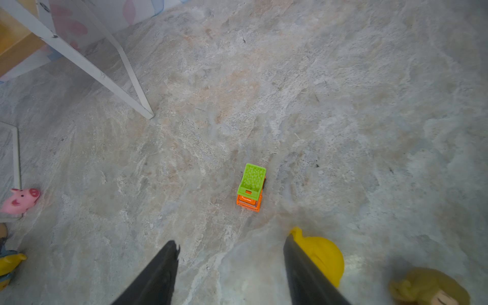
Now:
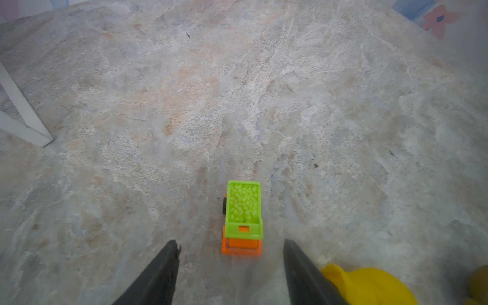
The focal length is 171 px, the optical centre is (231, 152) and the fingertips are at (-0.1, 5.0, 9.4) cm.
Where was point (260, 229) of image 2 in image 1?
[257, 195]
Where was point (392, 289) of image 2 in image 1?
[327, 249]
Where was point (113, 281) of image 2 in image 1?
[179, 201]
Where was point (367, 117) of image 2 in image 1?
[381, 135]
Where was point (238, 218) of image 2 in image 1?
[247, 186]
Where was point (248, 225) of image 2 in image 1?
[251, 191]
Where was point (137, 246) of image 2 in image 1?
[192, 187]
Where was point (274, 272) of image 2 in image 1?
[265, 223]
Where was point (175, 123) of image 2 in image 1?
[223, 115]
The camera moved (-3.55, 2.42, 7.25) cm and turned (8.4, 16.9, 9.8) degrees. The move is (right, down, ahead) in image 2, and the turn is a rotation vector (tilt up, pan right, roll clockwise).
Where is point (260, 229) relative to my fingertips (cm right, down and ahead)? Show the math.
Same point in image 1: (257, 195)
Lens distortion: small
With the camera's turn undone = (257, 195) rotated by (-8.4, -16.9, -9.8) degrees = (216, 222)
Parallax in x = 216 − 260 = -44 px
Pixels from centre = 216 − 231 = -15 px
Depth = (focal length × move right − pixels from centre × move ahead) ÷ parallax = (171 × (-3.55) − (-15) × 7.25) ÷ (-44) = (-607.05 − (-108.75)) ÷ (-44) = -498.3 ÷ (-44) = 11.3 cm
Right of the camera ≈ 2.0 cm
Down from the camera ≈ 4.8 cm
Offset = (right, down, depth) − fingertips = (2.0, 4.8, 11.3) − (-0.1, 5.0, 9.4) = (2.1, -0.2, 1.9) cm
Is that point where the fingertips would close? no
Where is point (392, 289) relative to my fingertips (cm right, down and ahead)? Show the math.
Same point in image 1: (327, 249)
Lens distortion: small
With the camera's turn undone = (327, 249) rotated by (-8.4, -16.9, -9.8) degrees = (290, 256)
Parallax in x = 290 − 392 = -102 px
Pixels from centre = 290 − 231 = 59 px
Depth = (focal length × move right − pixels from centre × move ahead) ÷ parallax = (171 × (-3.55) − 59 × 7.25) ÷ (-102) = (-607.05 − 427.75) ÷ (-102) = -1034.8 ÷ (-102) = 10.1 cm
Right of the camera ≈ 9.6 cm
Down from the camera ≈ 7.6 cm
Offset = (right, down, depth) − fingertips = (9.6, 7.6, 10.1) − (-0.1, 5.0, 9.4) = (9.7, 2.6, 0.7) cm
Is that point where the fingertips would close? no
